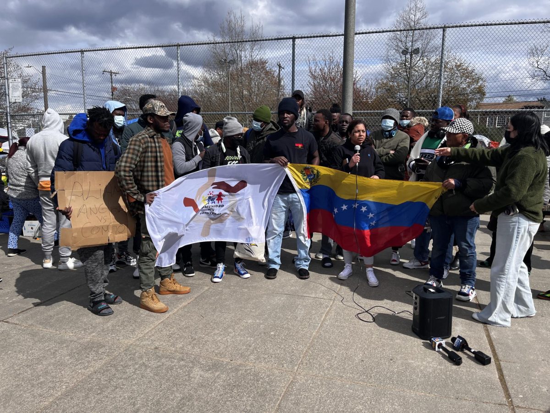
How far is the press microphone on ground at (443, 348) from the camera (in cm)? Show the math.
Edges: (431, 338), (459, 365)
Real span ≈ 32.6 cm
Span in the image = √((459 - 431)² + (365 - 338)²) = 39 px
Focal length ≈ 420 px
Distance from the camera = focal length × real span / span in the image = 420 × 32.6 / 39 = 351.1 cm
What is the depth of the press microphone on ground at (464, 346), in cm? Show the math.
Edges: (451, 337), (488, 364)
Real span ≈ 38.2 cm
Span in the image = √((488 - 451)² + (364 - 337)²) = 46 px
Distance from the camera = focal length × real span / span in the image = 420 × 38.2 / 46 = 348.8 cm
